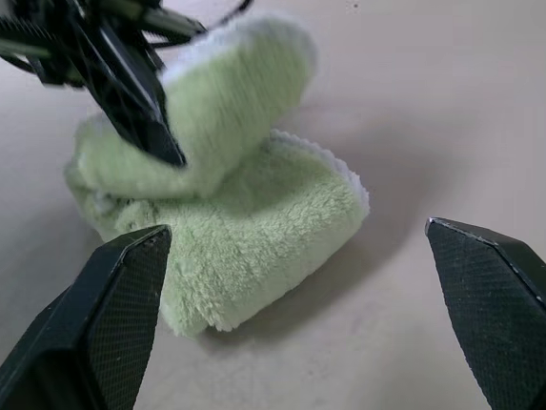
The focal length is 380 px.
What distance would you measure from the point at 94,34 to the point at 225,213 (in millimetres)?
84

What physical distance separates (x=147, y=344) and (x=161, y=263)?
0.021m

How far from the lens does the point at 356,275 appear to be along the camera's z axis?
0.561 ft

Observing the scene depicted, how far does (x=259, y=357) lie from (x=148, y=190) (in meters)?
0.085

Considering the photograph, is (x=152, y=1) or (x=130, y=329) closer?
(x=130, y=329)

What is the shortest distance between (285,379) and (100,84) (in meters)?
0.136

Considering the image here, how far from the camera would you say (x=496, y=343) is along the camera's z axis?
0.072 metres

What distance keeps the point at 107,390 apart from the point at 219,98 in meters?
0.100

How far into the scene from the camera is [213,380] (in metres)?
0.152

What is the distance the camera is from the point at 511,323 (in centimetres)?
6.8

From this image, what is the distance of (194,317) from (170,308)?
0.011m

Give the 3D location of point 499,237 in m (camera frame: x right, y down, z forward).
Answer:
(0.048, 0.007, 0.079)

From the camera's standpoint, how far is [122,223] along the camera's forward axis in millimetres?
177

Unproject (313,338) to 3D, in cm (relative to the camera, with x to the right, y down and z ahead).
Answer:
(1.7, 5.6, 15.6)

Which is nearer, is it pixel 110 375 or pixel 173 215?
pixel 110 375

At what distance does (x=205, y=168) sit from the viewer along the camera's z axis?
143 millimetres

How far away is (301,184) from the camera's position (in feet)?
0.524

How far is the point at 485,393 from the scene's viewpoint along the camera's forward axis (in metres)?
0.075

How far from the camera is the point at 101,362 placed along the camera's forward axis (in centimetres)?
6.0

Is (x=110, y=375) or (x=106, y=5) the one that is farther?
(x=106, y=5)

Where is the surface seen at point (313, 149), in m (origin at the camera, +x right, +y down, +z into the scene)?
(0.018, -0.025, 0.170)
